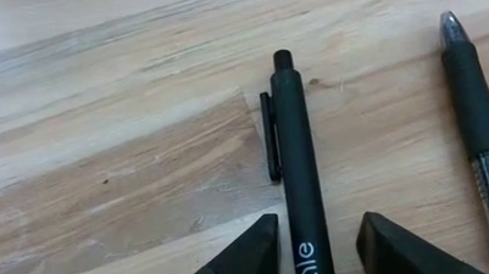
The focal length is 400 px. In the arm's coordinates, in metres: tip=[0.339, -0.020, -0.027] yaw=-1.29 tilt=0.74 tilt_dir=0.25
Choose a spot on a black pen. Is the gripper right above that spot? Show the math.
Black pen: pixel (303, 210)
Where the gripper would land: (321, 233)
Offset right in the picture ≈ -0.005 m
Offset up in the picture ≈ 0.004 m
Picture right, in the arm's axes = (cos(yaw), sin(yaw)) = (cos(-1.29), sin(-1.29)) = (0.277, -0.961)
Picture up, in the arm's axes = (-sin(yaw), cos(yaw)) = (0.961, 0.277)
Move = offset right × picture right + offset up × picture up = -0.005 × (0.277, -0.961) + 0.004 × (0.961, 0.277) = (0.002, 0.006) m
Target = tip + move = (0.339, -0.020) + (0.002, 0.006) = (0.341, -0.014) m
Distance to move = √(0.002² + 0.006²) = 0.006 m
Lined up (within 0.02 m)? 0.006 < 0.02, so yes
